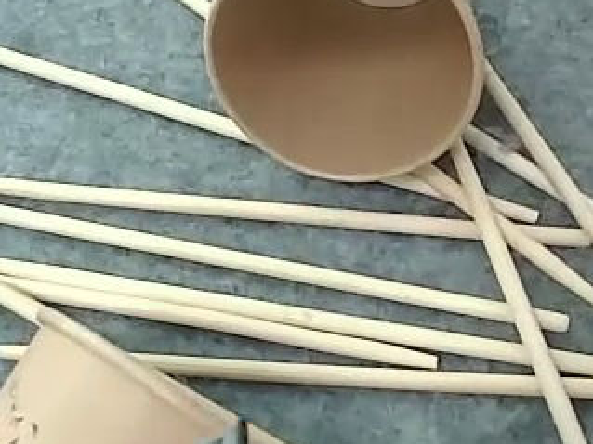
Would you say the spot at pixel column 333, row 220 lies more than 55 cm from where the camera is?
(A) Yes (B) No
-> B
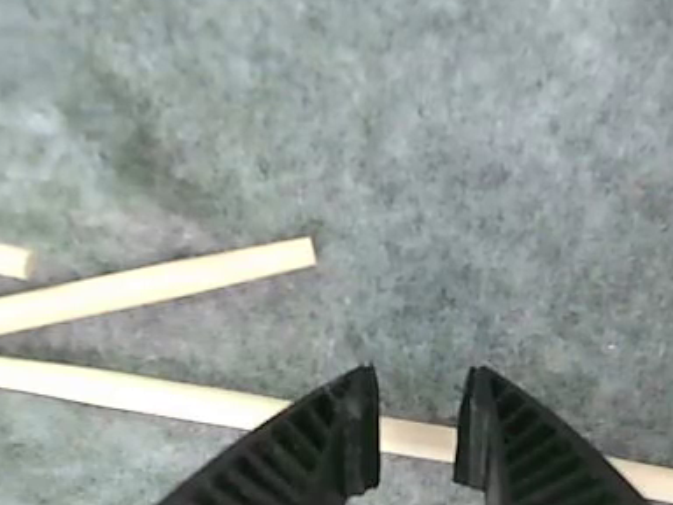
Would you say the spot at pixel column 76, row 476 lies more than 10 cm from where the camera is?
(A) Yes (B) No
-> A
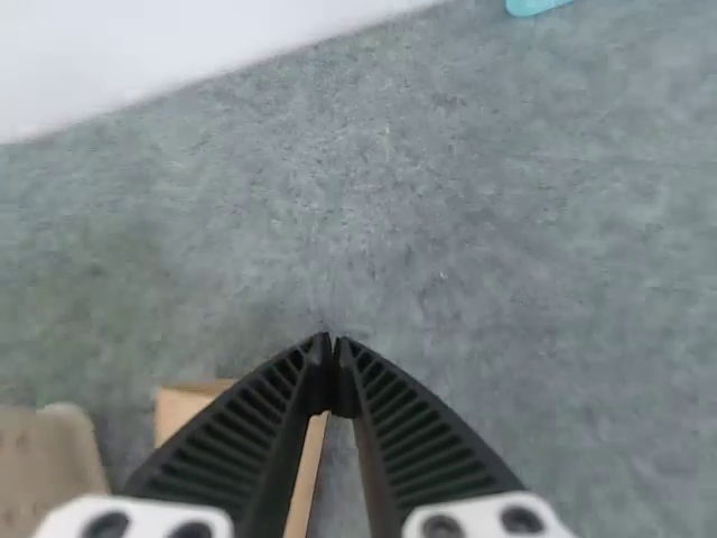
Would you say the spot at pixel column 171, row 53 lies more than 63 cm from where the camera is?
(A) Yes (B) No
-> B
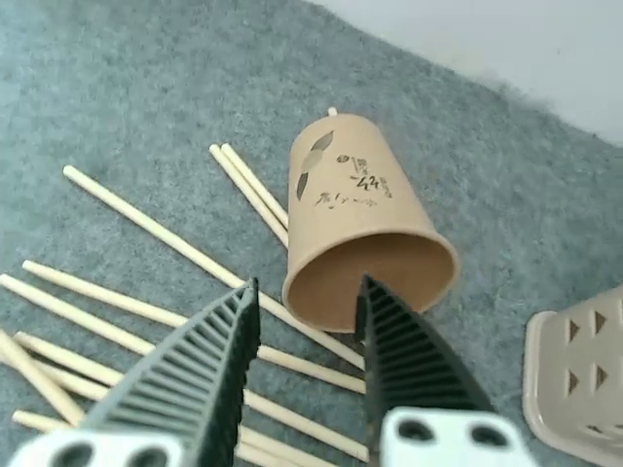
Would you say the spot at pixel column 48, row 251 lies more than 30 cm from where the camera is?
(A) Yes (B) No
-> B
